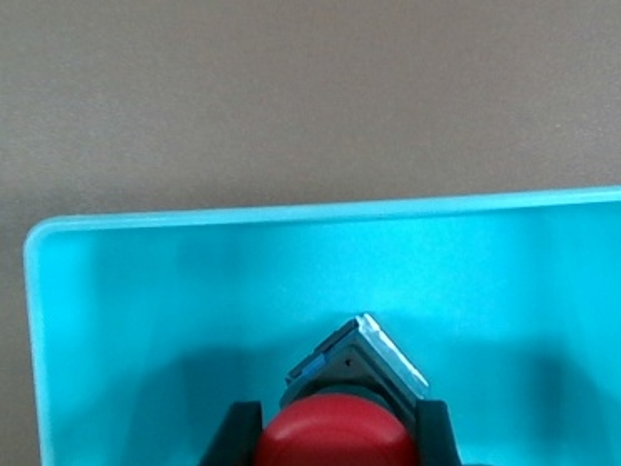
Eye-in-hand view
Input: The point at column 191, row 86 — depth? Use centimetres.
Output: 21.9
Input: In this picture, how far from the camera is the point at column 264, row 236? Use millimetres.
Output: 221
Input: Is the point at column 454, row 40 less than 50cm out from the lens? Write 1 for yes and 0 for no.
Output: 1
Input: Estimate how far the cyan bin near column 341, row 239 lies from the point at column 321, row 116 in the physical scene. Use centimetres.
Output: 4.2
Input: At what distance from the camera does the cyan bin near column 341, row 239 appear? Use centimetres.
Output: 21.8
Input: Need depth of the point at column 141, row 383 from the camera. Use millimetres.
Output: 199
